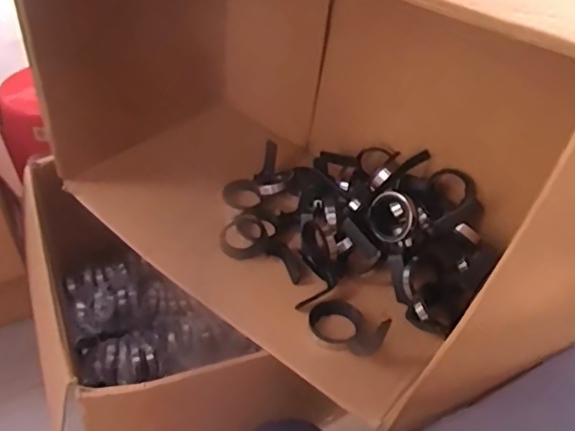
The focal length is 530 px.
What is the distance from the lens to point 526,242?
0.387m

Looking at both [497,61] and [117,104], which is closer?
[497,61]

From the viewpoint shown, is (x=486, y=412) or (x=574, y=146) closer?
(x=574, y=146)

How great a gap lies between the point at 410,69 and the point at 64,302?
0.738m

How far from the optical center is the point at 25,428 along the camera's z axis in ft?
3.068

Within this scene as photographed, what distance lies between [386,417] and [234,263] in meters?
0.319

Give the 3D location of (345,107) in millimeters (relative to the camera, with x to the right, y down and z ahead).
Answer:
(98, -183, 896)

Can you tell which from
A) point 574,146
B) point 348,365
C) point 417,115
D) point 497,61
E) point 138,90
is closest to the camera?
point 574,146

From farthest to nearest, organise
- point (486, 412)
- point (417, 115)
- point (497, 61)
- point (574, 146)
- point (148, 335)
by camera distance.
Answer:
point (148, 335) > point (417, 115) > point (497, 61) > point (486, 412) > point (574, 146)

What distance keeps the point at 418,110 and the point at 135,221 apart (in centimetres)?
49.0

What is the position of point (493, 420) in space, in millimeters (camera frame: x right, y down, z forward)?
(199, 198, 511)

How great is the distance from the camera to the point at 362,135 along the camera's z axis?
90.5cm

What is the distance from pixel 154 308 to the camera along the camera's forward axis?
3.206 ft

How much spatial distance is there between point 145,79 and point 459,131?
26.02 inches

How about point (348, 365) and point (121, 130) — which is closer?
point (348, 365)

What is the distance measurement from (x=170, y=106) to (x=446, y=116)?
2.064 feet

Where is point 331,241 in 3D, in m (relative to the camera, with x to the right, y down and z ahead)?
(0.063, 0.037, 0.754)

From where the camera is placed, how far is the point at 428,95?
2.735ft

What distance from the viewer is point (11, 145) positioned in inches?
46.25

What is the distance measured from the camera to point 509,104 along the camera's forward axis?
768 mm

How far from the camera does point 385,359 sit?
0.660 meters

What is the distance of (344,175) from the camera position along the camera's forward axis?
807mm

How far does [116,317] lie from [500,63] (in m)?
0.774
